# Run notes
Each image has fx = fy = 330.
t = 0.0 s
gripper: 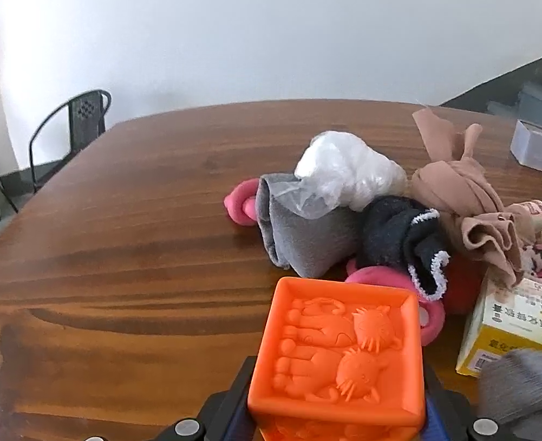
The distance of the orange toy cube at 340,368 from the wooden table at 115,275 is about 22.6 centimeters.
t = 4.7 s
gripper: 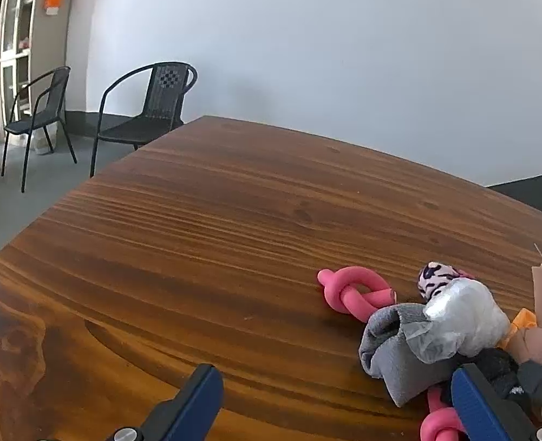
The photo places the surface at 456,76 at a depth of 145.0 centimeters.
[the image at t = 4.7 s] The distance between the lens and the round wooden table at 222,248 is 33.2 centimeters.
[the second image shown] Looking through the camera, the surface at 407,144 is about 172.9 centimeters away.
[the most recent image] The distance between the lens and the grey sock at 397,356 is 17.7 centimeters.
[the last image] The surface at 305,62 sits 174.8 centimeters from the camera.
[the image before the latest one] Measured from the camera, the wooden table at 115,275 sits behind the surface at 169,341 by 6.2 centimeters.
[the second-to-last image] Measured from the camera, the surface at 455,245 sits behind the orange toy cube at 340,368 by 7.5 centimeters.
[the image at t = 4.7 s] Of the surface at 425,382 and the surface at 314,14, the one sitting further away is the surface at 314,14.
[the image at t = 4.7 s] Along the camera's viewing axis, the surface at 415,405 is 19.4 centimeters out.
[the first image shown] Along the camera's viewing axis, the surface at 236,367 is 17.7 centimeters out.
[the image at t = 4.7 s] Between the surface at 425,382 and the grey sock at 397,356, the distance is 3.2 centimeters.
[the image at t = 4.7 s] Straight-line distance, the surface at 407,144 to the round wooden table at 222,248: 167.5 centimeters.
